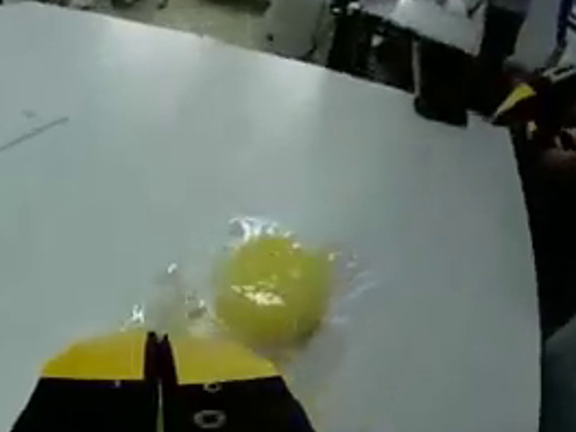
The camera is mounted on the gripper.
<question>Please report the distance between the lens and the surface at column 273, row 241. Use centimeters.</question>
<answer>Maybe 34.8 cm.</answer>
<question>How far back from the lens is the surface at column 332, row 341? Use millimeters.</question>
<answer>332 mm or so.</answer>
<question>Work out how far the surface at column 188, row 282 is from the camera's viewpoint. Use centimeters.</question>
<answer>34.9 cm or so.</answer>
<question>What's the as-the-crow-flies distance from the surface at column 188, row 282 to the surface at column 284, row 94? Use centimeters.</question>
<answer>It's about 42.2 cm.</answer>
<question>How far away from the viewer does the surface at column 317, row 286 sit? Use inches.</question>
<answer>Close to 12.6 in.</answer>
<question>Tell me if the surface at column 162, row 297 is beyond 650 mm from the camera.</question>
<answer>no</answer>
